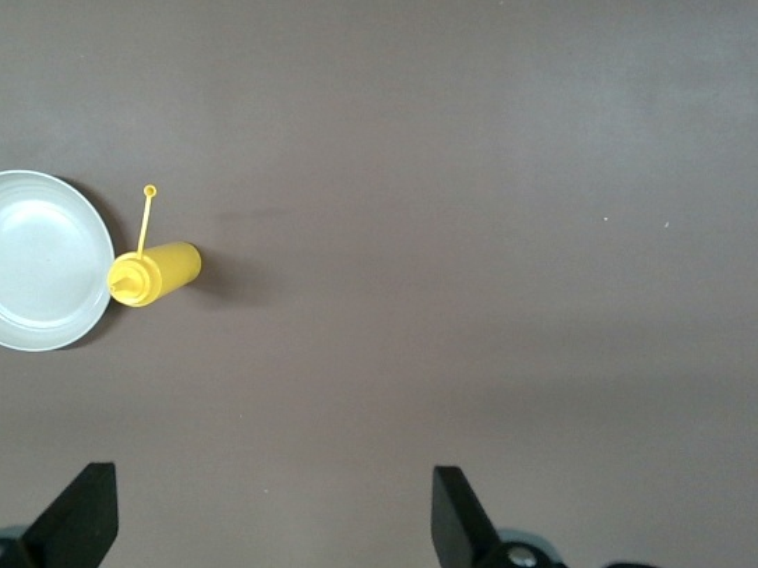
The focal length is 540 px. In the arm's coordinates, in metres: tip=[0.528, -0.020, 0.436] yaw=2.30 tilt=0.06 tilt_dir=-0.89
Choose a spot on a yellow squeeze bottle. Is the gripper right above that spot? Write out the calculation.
Yellow squeeze bottle: at (141, 275)
Going straight down, the gripper lands at: (323, 290)
Gap right in the picture: about -0.149 m
Gap up in the picture: about 0.034 m
Picture right, in the arm's axes = (cos(yaw), sin(yaw)) = (cos(2.30), sin(2.30)) = (-0.666, 0.746)
Picture up, in the arm's axes = (-sin(yaw), cos(yaw)) = (-0.746, -0.666)
Move = gap right * picture right + gap up * picture up = -0.149 * (-0.666, 0.746) + 0.034 * (-0.746, -0.666) = (0.074, -0.134) m
New position = tip + move = (0.528, -0.020) + (0.074, -0.134) = (0.602, -0.154) m
Distance to move = sqrt(0.074^2 + (-0.134)^2) = 0.153 m
Lined up (within 0.02 m)? 0.153 >= 0.02, so no
